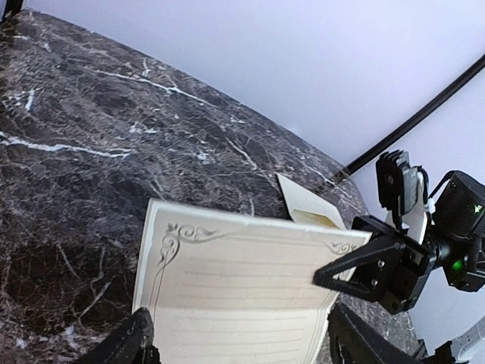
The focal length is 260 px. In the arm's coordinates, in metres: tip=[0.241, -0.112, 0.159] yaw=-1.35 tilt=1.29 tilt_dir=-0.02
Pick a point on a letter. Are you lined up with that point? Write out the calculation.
Letter: at (242, 281)
Going straight down, the gripper lands at: (125, 347)
Error right in the image ≈ 0.048 m
Error up in the image ≈ 0.050 m
Image right, in the arm's axes = (cos(yaw), sin(yaw)) = (cos(-1.35), sin(-1.35)) = (0.219, -0.976)
Image up, in the arm's axes = (-sin(yaw), cos(yaw)) = (0.976, 0.219)
Move = error right × image right + error up × image up = 0.048 × (0.219, -0.976) + 0.050 × (0.976, 0.219) = (0.059, -0.036) m
Target = tip + move = (0.241, -0.112) + (0.059, -0.036) = (0.300, -0.148) m
Length of the move = √(0.059² + (-0.036)²) = 0.069 m
Lined up (within 0.02 m)? 0.069 ≥ 0.02, so no
